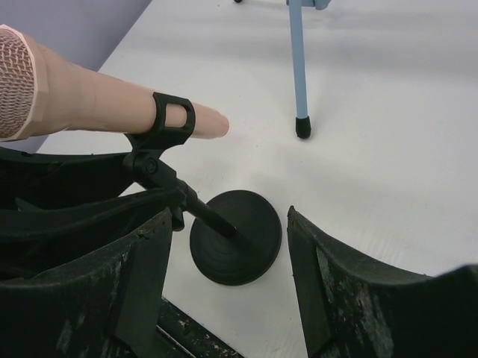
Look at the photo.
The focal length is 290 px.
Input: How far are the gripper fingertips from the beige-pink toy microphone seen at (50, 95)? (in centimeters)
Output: It's 10.1 centimeters.
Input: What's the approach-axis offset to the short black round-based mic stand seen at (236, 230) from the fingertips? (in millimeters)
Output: 94 millimeters.
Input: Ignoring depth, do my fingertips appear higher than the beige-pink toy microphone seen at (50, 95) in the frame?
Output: No.
